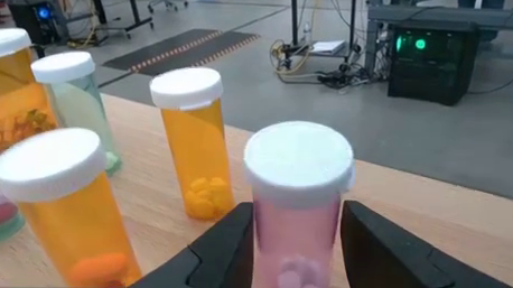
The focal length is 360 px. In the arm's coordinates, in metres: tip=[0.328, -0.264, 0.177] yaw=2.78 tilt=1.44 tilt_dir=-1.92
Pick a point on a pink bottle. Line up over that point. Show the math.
Pink bottle: at (298, 152)
Where the gripper would land: (300, 216)
Error right in the image ≈ 0.000 m
Error up in the image ≈ -0.004 m
Image right, in the arm's axes = (cos(yaw), sin(yaw)) = (cos(2.78), sin(2.78)) = (-0.935, 0.354)
Image up, in the arm's axes = (-sin(yaw), cos(yaw)) = (-0.354, -0.935)
Move = error right × image right + error up × image up = 0.000 × (-0.935, 0.354) + (-0.004) × (-0.354, -0.935) = (0.001, 0.004) m
New position = tip + move = (0.328, -0.264) + (0.001, 0.004) = (0.329, -0.260) m
Length of the move = √(0.001² + 0.004²) = 0.004 m
Lined up already (within 0.02 m)? 0.004 < 0.02, so yes
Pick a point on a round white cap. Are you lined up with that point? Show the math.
Round white cap: at (186, 87)
Where the gripper would land: (300, 216)
Error right in the image ≈ -0.037 m
Error up in the image ≈ 0.042 m
Image right, in the arm's axes = (cos(yaw), sin(yaw)) = (cos(2.78), sin(2.78)) = (-0.935, 0.354)
Image up, in the arm's axes = (-sin(yaw), cos(yaw)) = (-0.354, -0.935)
Move = error right × image right + error up × image up = -0.037 × (-0.935, 0.354) + 0.042 × (-0.354, -0.935) = (0.020, -0.052) m
New position = tip + move = (0.328, -0.264) + (0.020, -0.052) = (0.348, -0.316) m
Length of the move = √(0.020² + (-0.052)²) = 0.056 m
Lined up (within 0.02 m)? 0.056 ≥ 0.02, so no
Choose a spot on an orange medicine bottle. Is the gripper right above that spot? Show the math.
Orange medicine bottle: at (49, 170)
Where the gripper would land: (300, 216)
Error right in the image ≈ -0.063 m
Error up in the image ≈ -0.009 m (as if seen from straight overhead; perspective puts the point's pixel above the landing spot)
Image right, in the arm's axes = (cos(yaw), sin(yaw)) = (cos(2.78), sin(2.78)) = (-0.935, 0.354)
Image up, in the arm's axes = (-sin(yaw), cos(yaw)) = (-0.354, -0.935)
Move = error right × image right + error up × image up = -0.063 × (-0.935, 0.354) + (-0.009) × (-0.354, -0.935) = (0.062, -0.014) m
New position = tip + move = (0.328, -0.264) + (0.062, -0.014) = (0.390, -0.278) m
Length of the move = √(0.062² + (-0.014)²) = 0.064 m
Lined up (within 0.02 m)? 0.064 ≥ 0.02, so no
